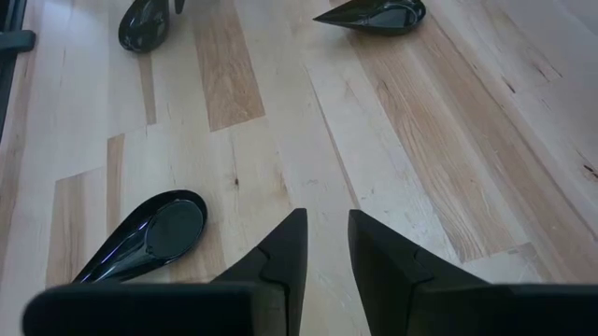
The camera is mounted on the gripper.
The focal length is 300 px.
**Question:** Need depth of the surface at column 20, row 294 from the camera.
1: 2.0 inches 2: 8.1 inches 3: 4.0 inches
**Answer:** 2

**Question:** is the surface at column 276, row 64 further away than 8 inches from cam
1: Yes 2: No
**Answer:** 1

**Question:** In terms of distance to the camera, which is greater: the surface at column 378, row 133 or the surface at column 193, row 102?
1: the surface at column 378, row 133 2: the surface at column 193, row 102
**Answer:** 2

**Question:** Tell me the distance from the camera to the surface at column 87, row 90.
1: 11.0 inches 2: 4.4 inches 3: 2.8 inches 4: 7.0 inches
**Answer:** 1

